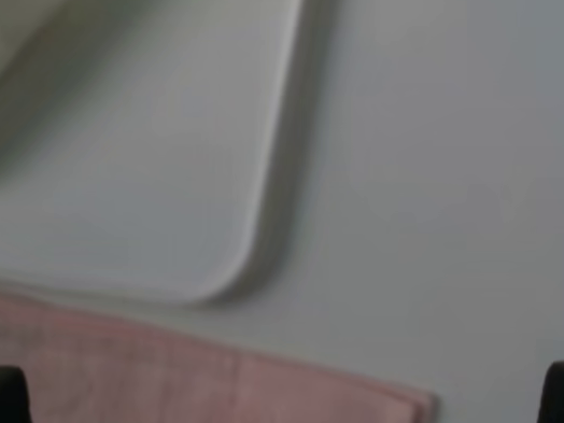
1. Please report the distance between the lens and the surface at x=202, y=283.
11.7 inches
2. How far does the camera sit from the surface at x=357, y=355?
11.1 inches
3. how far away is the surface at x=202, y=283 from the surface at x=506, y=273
5.2 inches
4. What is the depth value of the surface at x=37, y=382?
12.0 inches
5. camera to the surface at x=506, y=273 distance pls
10.9 inches
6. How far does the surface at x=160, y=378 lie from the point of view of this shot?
11.6 inches
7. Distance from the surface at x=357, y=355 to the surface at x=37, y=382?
6.0 inches
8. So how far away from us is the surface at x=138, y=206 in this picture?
12.2 inches
